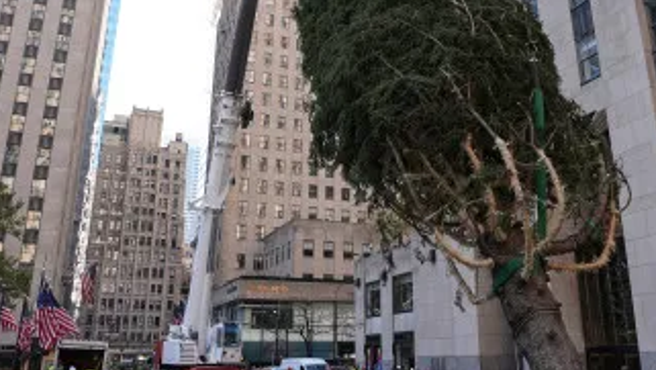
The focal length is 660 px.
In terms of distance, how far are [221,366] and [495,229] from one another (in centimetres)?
1589

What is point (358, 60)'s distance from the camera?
56.8 feet

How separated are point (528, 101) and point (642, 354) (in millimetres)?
13988

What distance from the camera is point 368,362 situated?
177 feet

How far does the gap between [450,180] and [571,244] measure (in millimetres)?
3567

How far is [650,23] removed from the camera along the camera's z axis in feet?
90.2

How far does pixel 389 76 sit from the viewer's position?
17.0 metres

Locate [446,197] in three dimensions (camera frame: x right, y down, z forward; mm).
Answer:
(3131, 292, 17301)

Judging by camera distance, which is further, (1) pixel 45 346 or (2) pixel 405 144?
(1) pixel 45 346

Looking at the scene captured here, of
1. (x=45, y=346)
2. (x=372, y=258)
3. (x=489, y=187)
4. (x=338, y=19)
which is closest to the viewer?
(x=489, y=187)

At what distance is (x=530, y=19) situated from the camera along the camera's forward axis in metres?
18.9

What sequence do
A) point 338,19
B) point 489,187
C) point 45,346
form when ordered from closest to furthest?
point 489,187 < point 338,19 < point 45,346

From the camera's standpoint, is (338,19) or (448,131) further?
(338,19)

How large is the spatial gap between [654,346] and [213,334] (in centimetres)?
1768

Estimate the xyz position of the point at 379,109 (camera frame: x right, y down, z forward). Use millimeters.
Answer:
(1311, -1929, 16551)

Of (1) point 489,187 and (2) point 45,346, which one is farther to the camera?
(2) point 45,346

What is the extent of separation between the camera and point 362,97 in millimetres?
17334

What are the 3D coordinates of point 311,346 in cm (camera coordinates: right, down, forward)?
(-174, 1853, 7853)

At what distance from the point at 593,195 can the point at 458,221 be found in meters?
3.69

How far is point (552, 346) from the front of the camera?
1505 centimetres

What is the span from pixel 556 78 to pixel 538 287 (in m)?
7.09

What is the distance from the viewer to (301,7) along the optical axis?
2318 centimetres

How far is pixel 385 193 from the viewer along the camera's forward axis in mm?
17890
